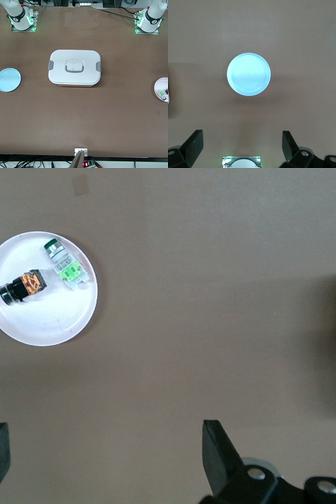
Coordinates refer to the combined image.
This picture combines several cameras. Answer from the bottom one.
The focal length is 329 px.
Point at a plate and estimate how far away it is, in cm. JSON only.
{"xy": [46, 321], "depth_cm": 54.9}
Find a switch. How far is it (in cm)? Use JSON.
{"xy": [23, 285], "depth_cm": 50.9}
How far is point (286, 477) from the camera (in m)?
0.59
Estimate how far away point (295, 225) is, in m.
0.52
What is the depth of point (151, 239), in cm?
52.8
